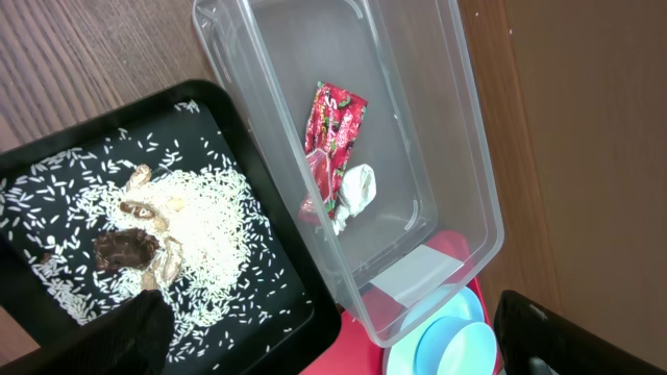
(1) Is the red wrapper at <339, 105> left or right of the gripper, and by how much? Give it in centimetres.
Solution: right by 0.5 centimeters
(2) Is the red wrapper at <339, 105> beyond where the jaws end up after a 50 centimeters advance along their pointing direction? Return a boolean.
Solution: false
